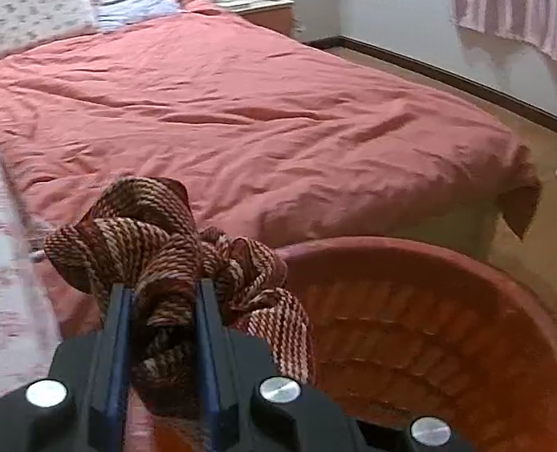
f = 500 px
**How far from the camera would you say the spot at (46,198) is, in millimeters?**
829 mm, roughly.

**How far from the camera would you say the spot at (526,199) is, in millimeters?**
1172 mm, roughly.

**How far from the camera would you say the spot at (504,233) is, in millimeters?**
1536 mm, roughly.

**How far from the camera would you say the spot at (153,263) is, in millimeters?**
119 mm, roughly.

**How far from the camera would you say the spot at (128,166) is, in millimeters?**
1004 mm, roughly.

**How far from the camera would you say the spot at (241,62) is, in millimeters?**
1559 mm, roughly.

